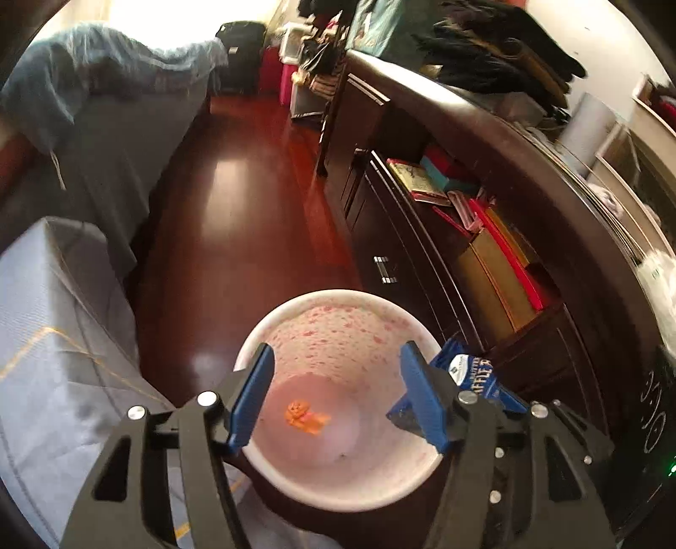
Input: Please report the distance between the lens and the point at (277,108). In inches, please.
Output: approx. 66.3 in
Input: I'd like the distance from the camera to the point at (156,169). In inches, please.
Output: approx. 25.2 in
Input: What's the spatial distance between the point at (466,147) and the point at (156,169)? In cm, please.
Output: approx. 87.6 cm
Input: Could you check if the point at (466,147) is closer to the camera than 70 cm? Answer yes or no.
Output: yes
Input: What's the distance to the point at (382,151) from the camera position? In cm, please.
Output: approx. 67.4 cm
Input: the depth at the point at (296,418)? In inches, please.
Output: approx. 14.8 in
